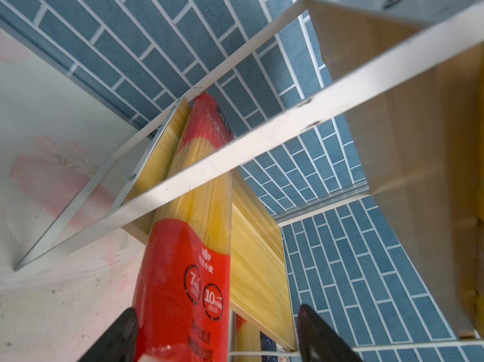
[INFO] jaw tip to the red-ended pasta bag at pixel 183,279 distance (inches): 1.4
